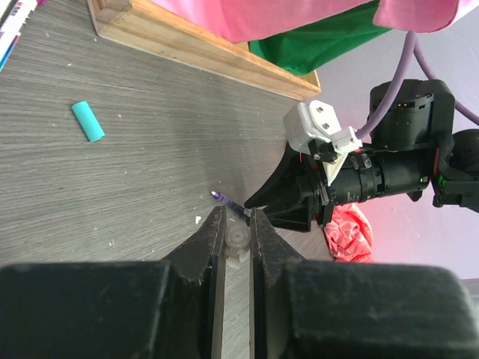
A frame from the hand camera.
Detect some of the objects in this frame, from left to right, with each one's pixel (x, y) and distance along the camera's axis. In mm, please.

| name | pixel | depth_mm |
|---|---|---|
| teal cylinder | [82, 111] | 225 |
| wooden tray | [144, 25] | 265 |
| green cloth | [301, 51] | 536 |
| pink cloth | [349, 235] | 639 |

